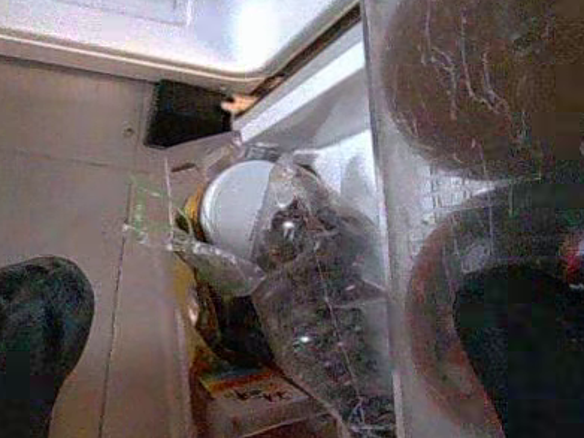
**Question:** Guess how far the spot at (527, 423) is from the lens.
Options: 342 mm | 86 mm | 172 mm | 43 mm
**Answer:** 86 mm

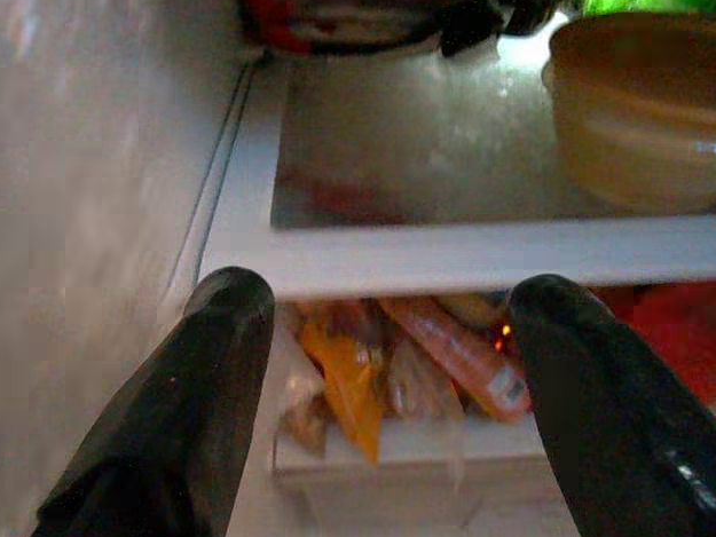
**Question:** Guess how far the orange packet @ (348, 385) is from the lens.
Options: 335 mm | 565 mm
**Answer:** 335 mm

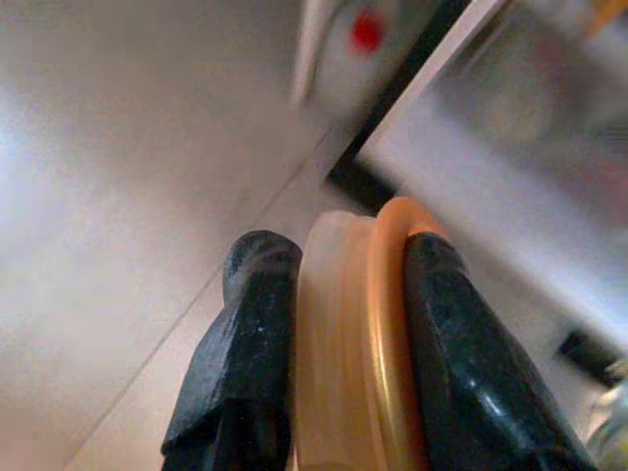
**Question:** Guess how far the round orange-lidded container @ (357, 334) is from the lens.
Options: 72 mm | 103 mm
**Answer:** 72 mm

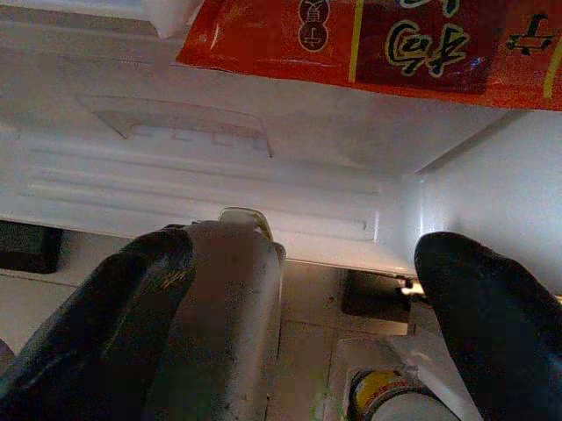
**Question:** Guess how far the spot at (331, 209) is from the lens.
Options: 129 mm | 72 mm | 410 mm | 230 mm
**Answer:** 410 mm

